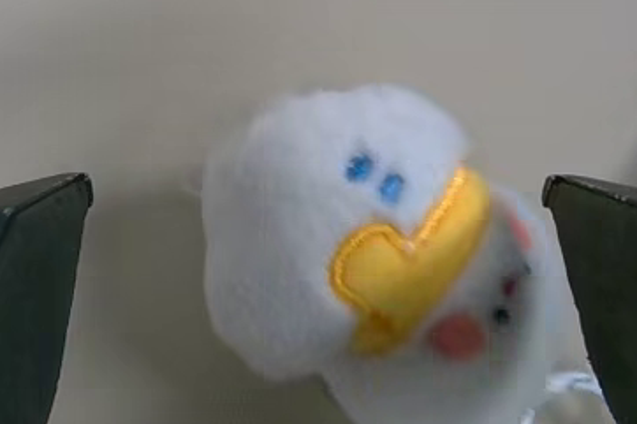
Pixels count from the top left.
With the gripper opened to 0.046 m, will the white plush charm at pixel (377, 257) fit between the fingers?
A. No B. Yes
A
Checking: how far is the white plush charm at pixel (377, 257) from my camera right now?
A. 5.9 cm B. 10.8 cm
B
